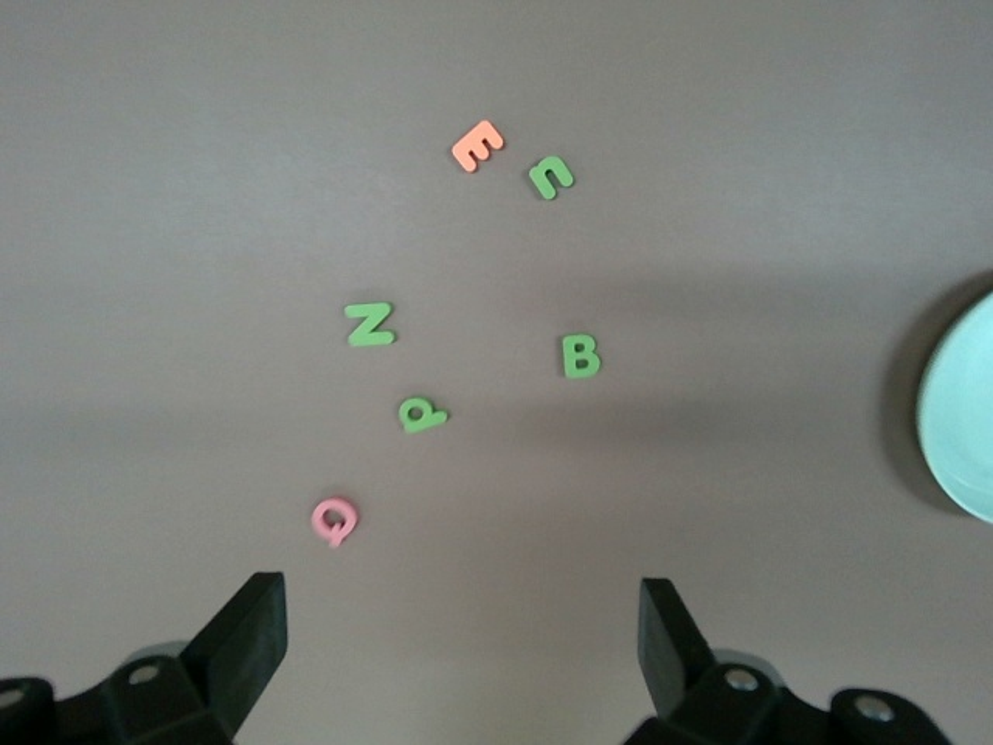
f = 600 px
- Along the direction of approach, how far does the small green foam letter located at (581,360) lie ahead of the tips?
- 28.0 cm
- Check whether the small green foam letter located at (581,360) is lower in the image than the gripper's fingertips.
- no
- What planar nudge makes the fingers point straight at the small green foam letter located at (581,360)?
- right 6.8 cm / up 5.1 cm
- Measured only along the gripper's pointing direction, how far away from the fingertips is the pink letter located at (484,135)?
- 25.4 cm
